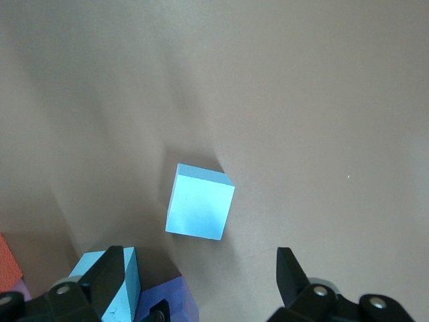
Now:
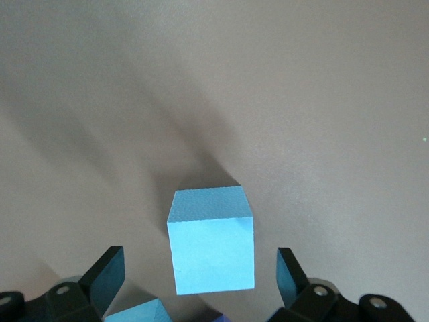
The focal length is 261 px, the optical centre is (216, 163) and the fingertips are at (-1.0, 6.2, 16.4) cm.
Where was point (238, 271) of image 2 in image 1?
[214, 225]
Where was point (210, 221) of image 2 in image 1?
[207, 181]
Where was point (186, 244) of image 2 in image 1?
[185, 194]
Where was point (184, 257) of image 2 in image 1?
[180, 203]
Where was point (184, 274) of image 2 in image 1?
[176, 216]
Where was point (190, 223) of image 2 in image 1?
[193, 179]
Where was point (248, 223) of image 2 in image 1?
[231, 190]
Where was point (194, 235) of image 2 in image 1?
[192, 189]
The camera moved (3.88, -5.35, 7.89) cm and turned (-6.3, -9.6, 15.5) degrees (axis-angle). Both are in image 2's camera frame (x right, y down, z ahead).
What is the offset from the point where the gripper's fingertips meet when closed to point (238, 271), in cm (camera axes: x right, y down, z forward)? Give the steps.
Same point in image 1: (214, 225)
Lens distortion: small
Without the rotation = (214, 225) rotated by (6.3, 9.6, -15.5) degrees = (270, 189)
Shift in y = 189 - 271 = -82 px
Pixels from centre = 189 - 163 = 26 px
Depth = (focal length * move down - pixels from centre * move ahead) / shift = (261 * (-5.35) - 26 * 7.89) / (-82) = (-1396.35 - 205.14) / (-82) = -1601.49 / (-82) = 19.5 cm
Right of the camera = (x - centre x) * depth / focal length = (238 - 216) * 19.5 / 261 = 1.6 cm
Down from the camera = (y - centre y) * depth / focal length = (271 - 163) * 19.5 / 261 = 8.1 cm
Offset = (right, down, depth) - fingertips = (1.6, 8.1, 19.5) - (-1.0, 6.2, 16.4) = (2.6, 1.9, 3.1) cm
Between the fingers? no
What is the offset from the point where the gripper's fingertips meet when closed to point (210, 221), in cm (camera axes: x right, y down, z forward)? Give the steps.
Same point in image 1: (207, 181)
Lens distortion: small
Without the rotation = (207, 181) rotated by (6.3, 9.6, -15.5) degrees = (252, 148)
Shift in y = 148 - 221 = -73 px
Pixels from centre = 148 - 163 = -15 px
Depth = (focal length * move down - pixels from centre * move ahead) / shift = (261 * (-5.35) - (-15) * 7.89) / (-73) = (-1396.35 - (-118.35)) / (-73) = -1278 / (-73) = 17.5 cm
Right of the camera = (x - centre x) * depth / focal length = (210 - 216) * 17.5 / 261 = -0.4 cm
Down from the camera = (y - centre y) * depth / focal length = (221 - 163) * 17.5 / 261 = 3.9 cm
Offset = (right, down, depth) - fingertips = (-0.4, 3.9, 17.5) - (-1.0, 6.2, 16.4) = (0.6, -2.3, 1.1) cm
Between the fingers? no
